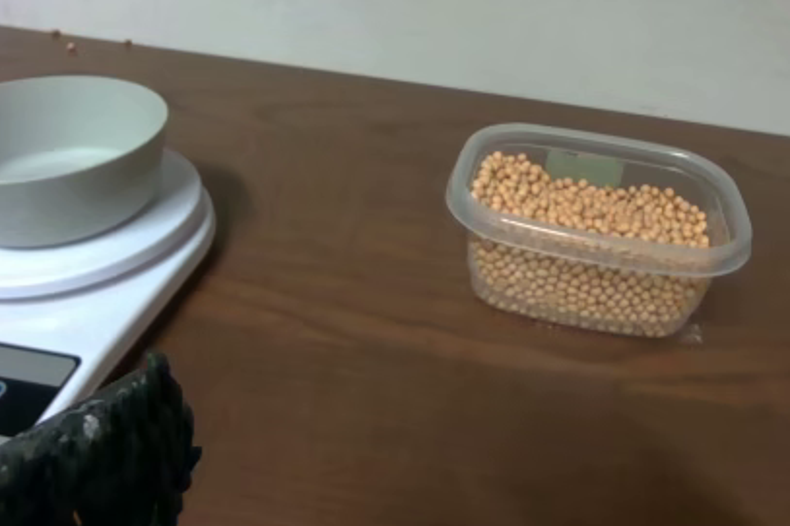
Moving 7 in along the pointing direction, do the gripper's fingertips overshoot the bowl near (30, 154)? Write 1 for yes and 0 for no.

0

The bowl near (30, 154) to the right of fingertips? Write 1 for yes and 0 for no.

0

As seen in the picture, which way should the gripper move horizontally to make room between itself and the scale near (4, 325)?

right

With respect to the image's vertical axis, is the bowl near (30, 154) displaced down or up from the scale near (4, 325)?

up

